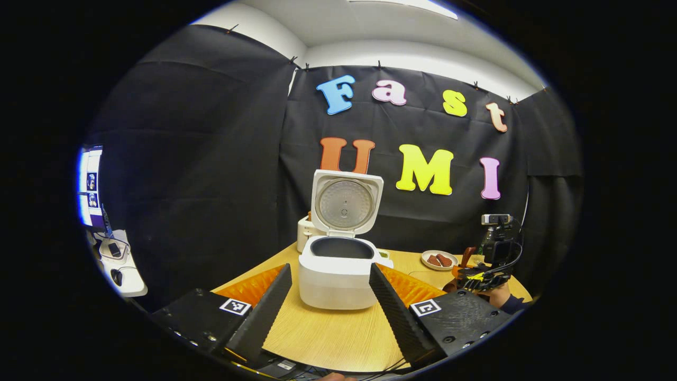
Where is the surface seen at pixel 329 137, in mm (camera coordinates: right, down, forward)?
(-63, -389, 1002)

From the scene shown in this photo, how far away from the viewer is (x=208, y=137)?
1.963 ft

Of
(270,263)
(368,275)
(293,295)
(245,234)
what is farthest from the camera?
(245,234)

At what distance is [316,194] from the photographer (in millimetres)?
545

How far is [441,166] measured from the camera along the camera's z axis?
86.5 cm

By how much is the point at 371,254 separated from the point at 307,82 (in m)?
1.332

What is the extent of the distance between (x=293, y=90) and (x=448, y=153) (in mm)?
1186

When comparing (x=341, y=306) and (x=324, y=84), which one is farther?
(x=324, y=84)

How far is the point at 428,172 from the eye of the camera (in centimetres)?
88.4

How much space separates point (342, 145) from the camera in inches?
39.06

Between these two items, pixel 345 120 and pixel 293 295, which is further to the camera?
pixel 345 120

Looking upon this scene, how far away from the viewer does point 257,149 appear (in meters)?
0.874

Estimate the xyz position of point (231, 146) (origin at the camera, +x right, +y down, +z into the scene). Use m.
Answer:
(-0.568, -0.277, 0.725)

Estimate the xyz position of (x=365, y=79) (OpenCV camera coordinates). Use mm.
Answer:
(185, -918, 941)

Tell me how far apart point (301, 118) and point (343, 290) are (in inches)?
43.94

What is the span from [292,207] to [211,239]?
555mm

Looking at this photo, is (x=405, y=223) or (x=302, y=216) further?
(x=302, y=216)

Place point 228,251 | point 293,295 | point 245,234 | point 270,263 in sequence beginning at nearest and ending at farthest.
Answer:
point 293,295 < point 270,263 < point 228,251 < point 245,234

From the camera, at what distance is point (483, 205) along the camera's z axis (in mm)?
771

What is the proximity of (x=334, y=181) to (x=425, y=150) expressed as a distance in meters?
0.687

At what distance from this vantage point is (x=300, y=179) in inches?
40.43

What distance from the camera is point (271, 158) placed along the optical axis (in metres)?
0.966

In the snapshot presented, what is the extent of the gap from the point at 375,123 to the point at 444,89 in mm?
672
